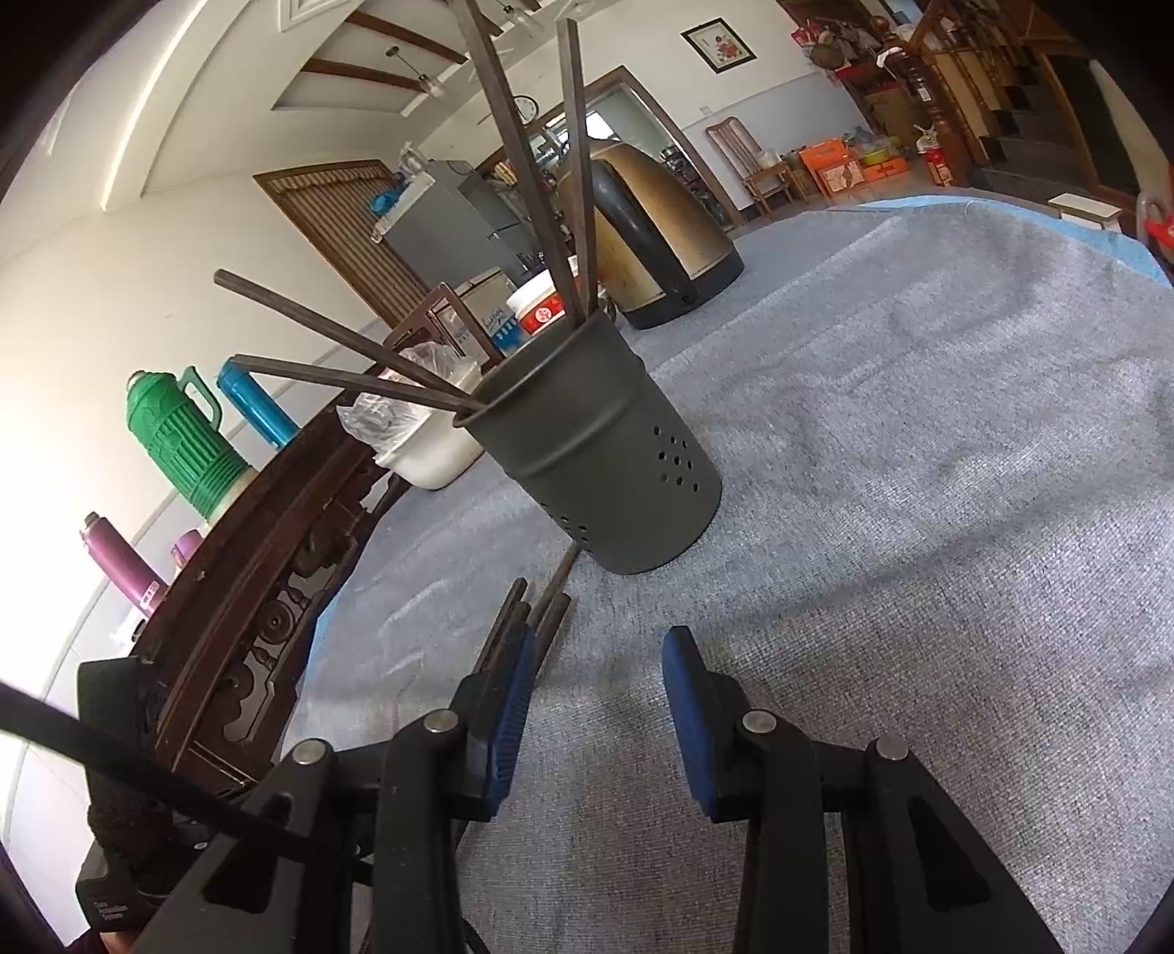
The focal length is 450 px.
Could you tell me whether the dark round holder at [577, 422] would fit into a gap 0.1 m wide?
yes

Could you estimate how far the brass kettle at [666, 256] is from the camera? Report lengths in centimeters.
35.8 cm

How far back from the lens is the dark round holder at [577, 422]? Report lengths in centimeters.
15.3 cm

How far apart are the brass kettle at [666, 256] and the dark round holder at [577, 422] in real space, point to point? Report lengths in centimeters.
29.8 cm

